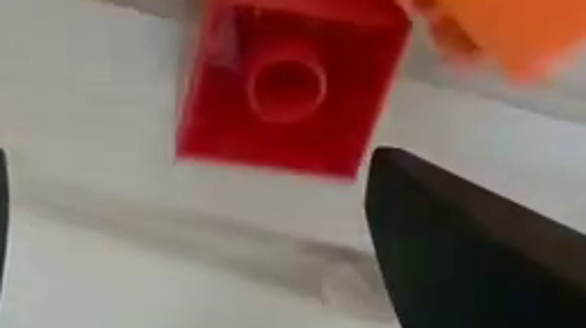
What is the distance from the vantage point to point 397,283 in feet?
0.347

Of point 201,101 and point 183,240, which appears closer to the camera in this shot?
point 201,101

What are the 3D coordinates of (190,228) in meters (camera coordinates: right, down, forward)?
(-0.024, 0.015, 0.173)

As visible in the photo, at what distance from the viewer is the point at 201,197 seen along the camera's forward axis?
0.167 metres

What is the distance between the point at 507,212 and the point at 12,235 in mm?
118

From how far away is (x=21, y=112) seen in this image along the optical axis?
5.80 inches

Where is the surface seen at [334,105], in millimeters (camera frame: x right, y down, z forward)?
(7, -10, 130)

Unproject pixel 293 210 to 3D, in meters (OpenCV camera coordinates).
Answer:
(-0.001, 0.010, 0.173)

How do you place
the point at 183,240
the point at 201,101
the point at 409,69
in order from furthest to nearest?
1. the point at 183,240
2. the point at 409,69
3. the point at 201,101

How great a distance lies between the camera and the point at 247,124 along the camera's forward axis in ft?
0.432

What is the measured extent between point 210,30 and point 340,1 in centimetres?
2.2

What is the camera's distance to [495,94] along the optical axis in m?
0.159

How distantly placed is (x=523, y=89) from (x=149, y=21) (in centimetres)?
7.6

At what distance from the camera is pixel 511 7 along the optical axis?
11.3 centimetres

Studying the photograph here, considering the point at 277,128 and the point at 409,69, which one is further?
the point at 409,69

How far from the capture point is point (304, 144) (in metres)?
0.134

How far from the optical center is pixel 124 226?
17.0 cm

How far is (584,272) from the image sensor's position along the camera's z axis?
78 millimetres

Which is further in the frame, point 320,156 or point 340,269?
point 340,269

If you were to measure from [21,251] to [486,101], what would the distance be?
108 mm

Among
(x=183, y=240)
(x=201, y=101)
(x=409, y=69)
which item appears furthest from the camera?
(x=183, y=240)
